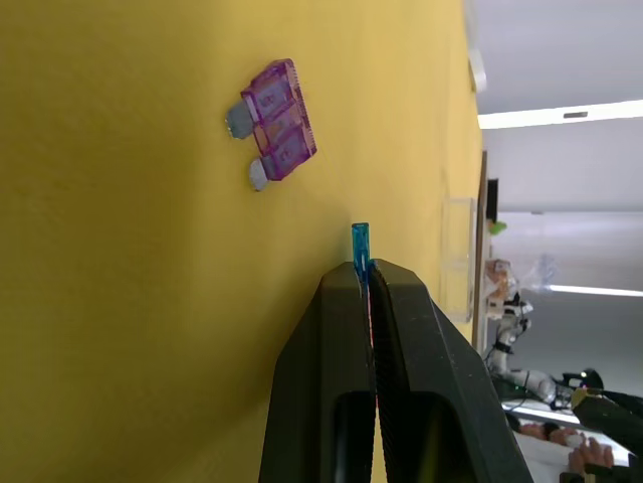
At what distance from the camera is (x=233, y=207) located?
71 millimetres

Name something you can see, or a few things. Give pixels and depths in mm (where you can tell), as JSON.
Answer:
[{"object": "clear cover", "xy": [458, 257]}, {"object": "purple fuse", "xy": [274, 122], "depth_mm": 77}]

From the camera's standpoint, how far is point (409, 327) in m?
0.07

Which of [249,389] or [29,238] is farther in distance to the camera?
[249,389]

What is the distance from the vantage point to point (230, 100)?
0.228 ft

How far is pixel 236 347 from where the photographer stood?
7.3 centimetres

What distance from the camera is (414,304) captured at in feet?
0.24

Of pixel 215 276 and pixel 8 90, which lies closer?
pixel 8 90

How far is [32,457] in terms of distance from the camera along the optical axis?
1.75 inches

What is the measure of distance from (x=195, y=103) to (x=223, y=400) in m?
0.05

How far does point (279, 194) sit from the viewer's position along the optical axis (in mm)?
85

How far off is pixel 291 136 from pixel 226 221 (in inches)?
0.93

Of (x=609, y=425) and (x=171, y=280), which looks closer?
(x=171, y=280)

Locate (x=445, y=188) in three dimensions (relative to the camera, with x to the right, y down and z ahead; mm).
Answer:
(98, -42, 316)

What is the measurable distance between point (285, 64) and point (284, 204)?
0.092 ft

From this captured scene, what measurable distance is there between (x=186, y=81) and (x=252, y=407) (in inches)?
2.34

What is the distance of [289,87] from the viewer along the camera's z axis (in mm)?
78

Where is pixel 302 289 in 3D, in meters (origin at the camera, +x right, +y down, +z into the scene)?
(-0.005, 0.011, 0.093)
